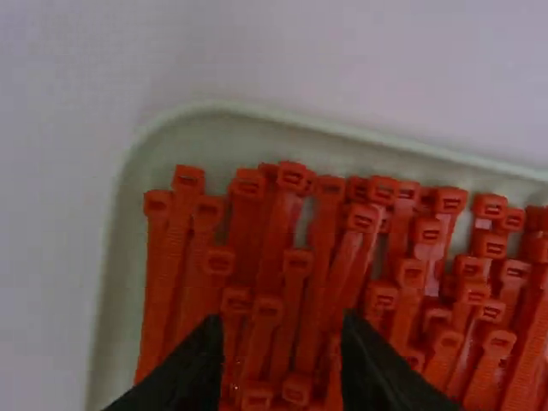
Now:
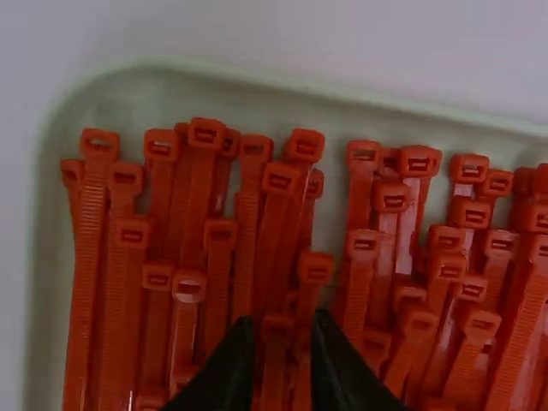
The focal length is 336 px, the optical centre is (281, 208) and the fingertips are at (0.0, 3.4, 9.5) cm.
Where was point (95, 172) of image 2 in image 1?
[182, 204]
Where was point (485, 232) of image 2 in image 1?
[501, 262]
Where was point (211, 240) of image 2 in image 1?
[289, 269]
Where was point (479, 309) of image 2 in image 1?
[498, 329]
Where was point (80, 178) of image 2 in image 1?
[168, 209]
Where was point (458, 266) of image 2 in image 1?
[482, 292]
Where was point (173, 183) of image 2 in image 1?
[251, 216]
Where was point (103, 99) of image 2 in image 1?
[183, 135]
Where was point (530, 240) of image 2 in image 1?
[541, 270]
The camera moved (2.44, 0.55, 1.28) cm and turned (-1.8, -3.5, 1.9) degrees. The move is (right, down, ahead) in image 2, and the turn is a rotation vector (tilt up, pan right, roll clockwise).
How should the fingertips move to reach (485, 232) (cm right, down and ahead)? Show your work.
Same point in image 1: (501, 262)
Lens distortion: small
With the camera's turn undone = (501, 262) rotated by (1.8, 3.5, -1.9) degrees = (532, 245)
Disparity in x = 532 - 485 = 47 px
Pixels from centre = 532 - 281 = 251 px
Depth = (focal length · move right - pixels from centre · move ahead) / disparity = (336 · 2.44 - 251 · 1.28) / 47 = (819.84 - 321.28) / 47 = 498.56 / 47 = 10.6 cm
Right of the camera = (x - centre x) · depth / focal length = (485 - 281) · 10.6 / 336 = 6.4 cm
Down from the camera = (y - centre y) · depth / focal length = (232 - 208) · 10.6 / 336 = 0.8 cm
From the fingertips = (right, down, depth) - fingertips = (6.4, 0.8, 10.6) - (0.0, 3.4, 9.5) = (6.4, -2.6, 1.1) cm
Between the fingers? no
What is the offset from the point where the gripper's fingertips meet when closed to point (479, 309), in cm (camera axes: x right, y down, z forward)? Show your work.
Same point in image 1: (498, 329)
Lens distortion: small
With the camera's turn undone = (498, 329) rotated by (1.8, 3.5, -1.9) degrees = (530, 314)
Disparity in x = 530 - 479 = 51 px
Pixels from centre = 530 - 281 = 249 px
Depth = (focal length · move right - pixels from centre · move ahead) / disparity = (336 · 2.44 - 249 · 1.28) / 51 = (819.84 - 318.72) / 51 = 501.12 / 51 = 9.8 cm
Right of the camera = (x - centre x) · depth / focal length = (479 - 281) · 9.8 / 336 = 5.8 cm
Down from the camera = (y - centre y) · depth / focal length = (309 - 208) · 9.8 / 336 = 2.9 cm
From the fingertips = (right, down, depth) - fingertips = (5.8, 2.9, 9.8) - (0.0, 3.4, 9.5) = (5.8, -0.5, 0.3) cm
Between the fingers? no
